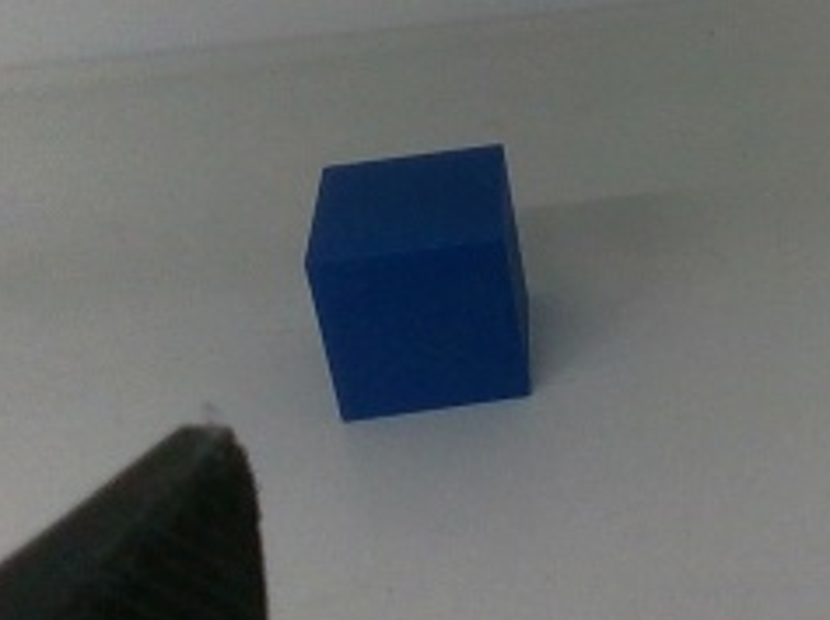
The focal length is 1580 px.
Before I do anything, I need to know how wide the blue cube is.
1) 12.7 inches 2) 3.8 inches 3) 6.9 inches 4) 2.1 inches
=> 4
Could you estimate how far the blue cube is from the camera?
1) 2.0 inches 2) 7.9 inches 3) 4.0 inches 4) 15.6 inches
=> 4
